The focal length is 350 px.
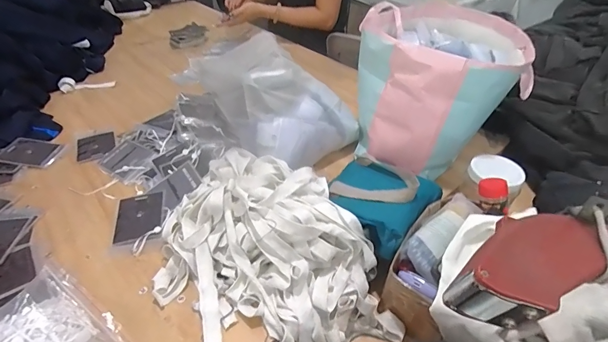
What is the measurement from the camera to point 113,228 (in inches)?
24.09

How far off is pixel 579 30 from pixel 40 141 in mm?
1389

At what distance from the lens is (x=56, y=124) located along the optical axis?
2.950 feet

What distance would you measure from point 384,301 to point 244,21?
1143 millimetres

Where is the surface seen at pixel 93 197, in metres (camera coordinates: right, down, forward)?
(-0.406, 0.052, 0.677)

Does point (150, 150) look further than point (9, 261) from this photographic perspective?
Yes

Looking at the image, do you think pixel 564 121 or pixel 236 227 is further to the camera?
pixel 564 121

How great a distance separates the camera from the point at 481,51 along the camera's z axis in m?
0.708

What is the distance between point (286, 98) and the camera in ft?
2.306

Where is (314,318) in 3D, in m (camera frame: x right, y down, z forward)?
(0.014, 0.205, 0.488)

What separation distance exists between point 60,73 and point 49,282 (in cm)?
80.9

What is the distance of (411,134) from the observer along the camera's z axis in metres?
0.662

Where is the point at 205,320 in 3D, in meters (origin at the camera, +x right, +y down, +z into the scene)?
(-0.136, 0.205, 0.480)

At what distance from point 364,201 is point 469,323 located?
224mm

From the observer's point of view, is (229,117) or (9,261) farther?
(229,117)

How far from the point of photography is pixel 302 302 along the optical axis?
19.25 inches

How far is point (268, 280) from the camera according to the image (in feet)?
1.612

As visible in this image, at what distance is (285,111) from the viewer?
27.73 inches

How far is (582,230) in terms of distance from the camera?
0.823ft

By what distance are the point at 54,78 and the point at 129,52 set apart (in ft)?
0.879

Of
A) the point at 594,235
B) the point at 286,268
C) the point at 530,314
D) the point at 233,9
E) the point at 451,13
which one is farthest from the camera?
the point at 233,9

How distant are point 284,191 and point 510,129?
60.9cm

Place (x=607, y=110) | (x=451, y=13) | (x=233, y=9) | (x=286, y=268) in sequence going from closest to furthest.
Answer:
(x=286, y=268) → (x=607, y=110) → (x=451, y=13) → (x=233, y=9)
